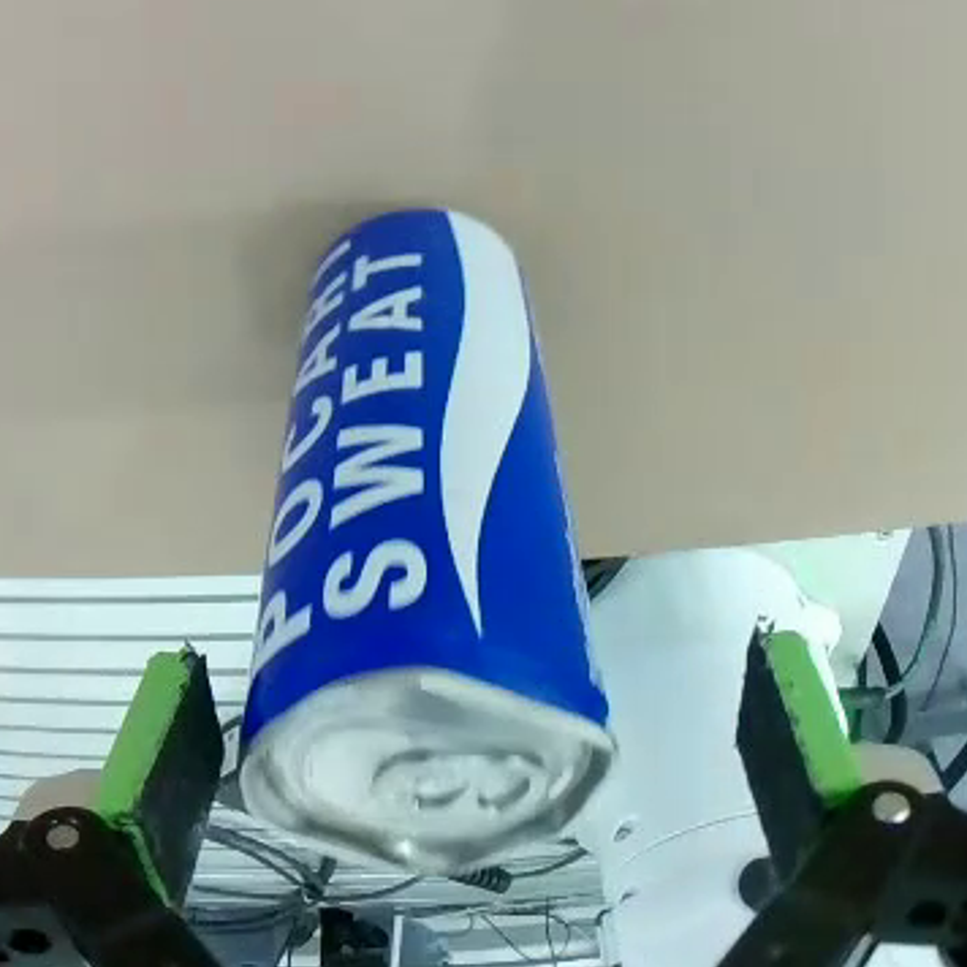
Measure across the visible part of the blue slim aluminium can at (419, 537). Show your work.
Physical span ≈ 4.5 cm
Edges: (275, 517), (576, 560)
Span in pixels = sqrt((576 - 275)^2 + (560 - 517)^2) = 304 px
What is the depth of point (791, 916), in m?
0.083
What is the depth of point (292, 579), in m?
0.131
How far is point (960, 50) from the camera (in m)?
0.193
